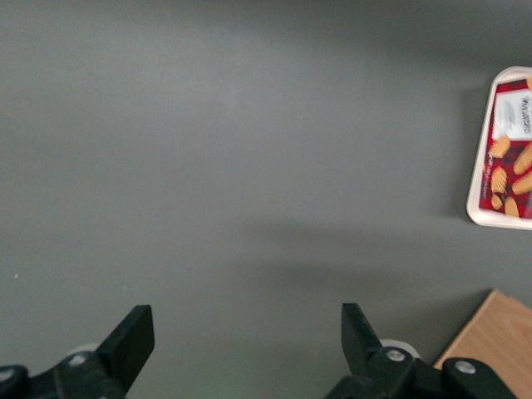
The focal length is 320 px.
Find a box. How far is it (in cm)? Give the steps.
Position in the image: (510, 145)
Endpoints: (498, 74), (498, 227)
Size in pixels = 227 − 74 = 153 px
True size ≈ 26.5 cm
Distance = focal length × true size ÷ size in pixels = 320 × 26.5 ÷ 153 = 55.4 cm
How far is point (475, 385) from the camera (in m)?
0.087
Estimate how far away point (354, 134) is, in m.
0.553
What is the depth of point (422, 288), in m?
0.606
